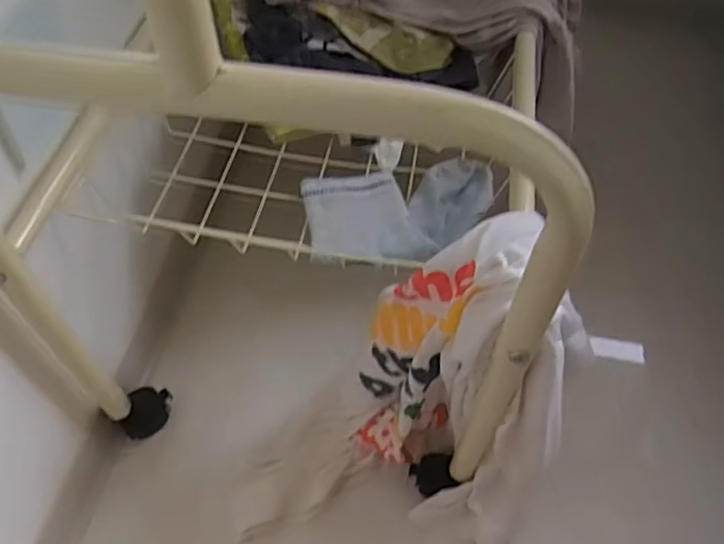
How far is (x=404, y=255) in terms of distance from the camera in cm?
46.7

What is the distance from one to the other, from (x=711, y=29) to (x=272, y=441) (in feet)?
3.677

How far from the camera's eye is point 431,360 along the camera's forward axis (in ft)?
1.487

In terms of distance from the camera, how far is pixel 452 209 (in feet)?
1.678

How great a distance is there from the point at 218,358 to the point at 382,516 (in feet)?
0.801

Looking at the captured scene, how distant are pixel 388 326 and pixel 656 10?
1.194 metres

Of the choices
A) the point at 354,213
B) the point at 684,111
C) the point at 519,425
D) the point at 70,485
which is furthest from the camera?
the point at 684,111

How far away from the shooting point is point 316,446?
60.9 cm

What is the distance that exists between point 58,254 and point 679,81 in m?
1.218

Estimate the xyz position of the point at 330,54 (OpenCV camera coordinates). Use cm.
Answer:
(-3.0, -20.3, 59.9)

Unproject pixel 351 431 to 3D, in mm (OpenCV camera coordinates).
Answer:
(-10, 152, 610)

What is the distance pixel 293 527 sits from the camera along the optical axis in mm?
578

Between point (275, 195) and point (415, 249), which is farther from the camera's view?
point (275, 195)

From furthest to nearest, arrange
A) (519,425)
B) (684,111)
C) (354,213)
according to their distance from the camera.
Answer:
(684,111) → (354,213) → (519,425)

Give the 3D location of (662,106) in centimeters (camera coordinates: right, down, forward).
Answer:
(61.8, -34.0, 131.8)

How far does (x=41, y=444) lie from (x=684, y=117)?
124.1 cm

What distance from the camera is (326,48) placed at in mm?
599

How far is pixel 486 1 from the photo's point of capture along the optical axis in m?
0.605

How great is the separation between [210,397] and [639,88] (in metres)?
1.164

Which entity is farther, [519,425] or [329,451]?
[329,451]

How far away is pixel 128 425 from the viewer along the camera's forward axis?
614 mm

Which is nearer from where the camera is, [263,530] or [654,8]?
[263,530]

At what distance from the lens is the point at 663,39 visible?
4.321 feet
